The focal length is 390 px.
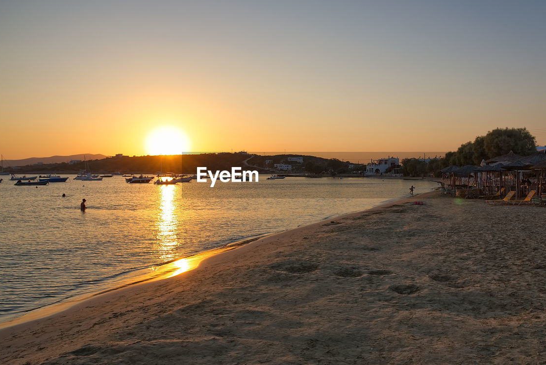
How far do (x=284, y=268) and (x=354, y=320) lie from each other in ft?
13.3

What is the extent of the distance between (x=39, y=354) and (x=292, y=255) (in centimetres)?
719

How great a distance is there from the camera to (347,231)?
642 inches

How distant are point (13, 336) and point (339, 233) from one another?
37.5ft

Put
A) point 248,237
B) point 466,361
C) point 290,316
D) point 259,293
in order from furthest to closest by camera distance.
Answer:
point 248,237
point 259,293
point 290,316
point 466,361

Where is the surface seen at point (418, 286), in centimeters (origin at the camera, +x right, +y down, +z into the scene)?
(281, 201, 762)

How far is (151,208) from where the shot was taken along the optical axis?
136 ft

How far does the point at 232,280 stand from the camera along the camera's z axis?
9.07 metres

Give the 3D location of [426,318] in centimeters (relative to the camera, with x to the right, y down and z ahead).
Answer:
(230, 203, 592)

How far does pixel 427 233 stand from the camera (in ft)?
47.2

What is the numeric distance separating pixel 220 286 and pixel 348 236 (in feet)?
24.6

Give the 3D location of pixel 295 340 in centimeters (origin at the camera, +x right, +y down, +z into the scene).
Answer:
(30, 211, 532)

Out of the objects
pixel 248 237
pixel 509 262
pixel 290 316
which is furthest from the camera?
pixel 248 237

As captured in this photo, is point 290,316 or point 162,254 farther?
point 162,254

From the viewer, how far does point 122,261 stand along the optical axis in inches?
582

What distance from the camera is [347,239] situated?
14.1m

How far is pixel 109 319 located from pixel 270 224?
18546 millimetres

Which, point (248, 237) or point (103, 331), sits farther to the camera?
point (248, 237)

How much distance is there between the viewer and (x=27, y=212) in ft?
117

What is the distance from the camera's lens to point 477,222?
16455 millimetres

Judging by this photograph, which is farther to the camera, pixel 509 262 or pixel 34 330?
pixel 509 262

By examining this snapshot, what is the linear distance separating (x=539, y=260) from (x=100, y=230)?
2243cm

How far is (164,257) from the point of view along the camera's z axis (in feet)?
50.7
